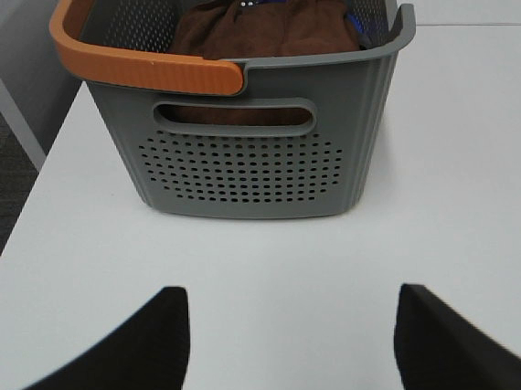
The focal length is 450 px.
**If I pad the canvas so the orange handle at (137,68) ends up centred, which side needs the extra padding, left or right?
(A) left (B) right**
A

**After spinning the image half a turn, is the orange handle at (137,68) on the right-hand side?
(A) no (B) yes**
B

